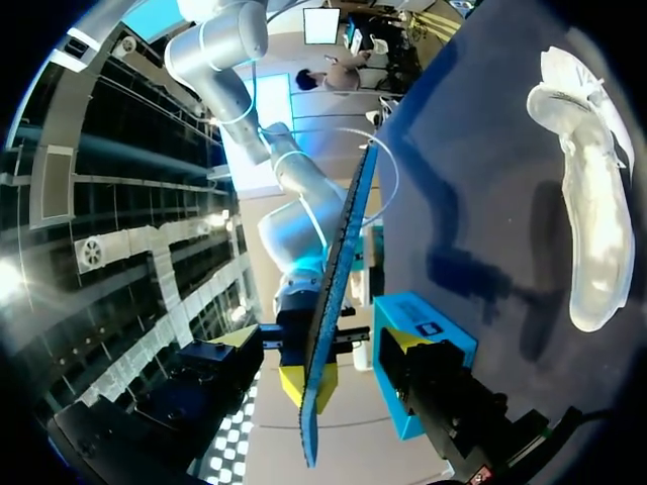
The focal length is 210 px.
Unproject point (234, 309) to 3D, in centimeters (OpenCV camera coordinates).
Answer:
(-301.9, 214.1, 672.6)

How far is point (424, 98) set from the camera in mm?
415

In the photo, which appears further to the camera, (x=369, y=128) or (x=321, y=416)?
(x=369, y=128)

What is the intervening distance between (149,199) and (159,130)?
175.9 cm

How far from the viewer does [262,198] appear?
2.221 metres

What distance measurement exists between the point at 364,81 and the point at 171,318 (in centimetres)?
538.8

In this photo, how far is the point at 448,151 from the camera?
386 millimetres

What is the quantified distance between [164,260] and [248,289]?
3432 millimetres

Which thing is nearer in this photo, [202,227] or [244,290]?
[202,227]

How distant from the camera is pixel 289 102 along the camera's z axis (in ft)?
4.731

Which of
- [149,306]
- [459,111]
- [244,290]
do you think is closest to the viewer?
[459,111]

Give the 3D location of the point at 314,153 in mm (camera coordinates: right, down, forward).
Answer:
(-69, -959, 2023)

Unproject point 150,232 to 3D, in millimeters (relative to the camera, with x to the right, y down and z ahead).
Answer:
(-3599, -308, 3422)

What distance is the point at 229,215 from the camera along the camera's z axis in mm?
6647

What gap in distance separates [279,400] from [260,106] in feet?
9.081

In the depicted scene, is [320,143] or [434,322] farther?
[320,143]

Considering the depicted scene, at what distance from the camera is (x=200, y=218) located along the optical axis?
5.375 meters

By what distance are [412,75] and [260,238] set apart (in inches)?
93.93

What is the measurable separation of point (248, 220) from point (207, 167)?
4.781 meters

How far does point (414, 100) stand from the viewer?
46.4 centimetres

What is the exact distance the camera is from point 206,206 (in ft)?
18.716

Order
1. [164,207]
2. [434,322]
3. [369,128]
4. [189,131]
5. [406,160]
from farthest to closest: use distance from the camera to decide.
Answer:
[189,131]
[164,207]
[369,128]
[406,160]
[434,322]

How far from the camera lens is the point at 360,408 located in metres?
1.622
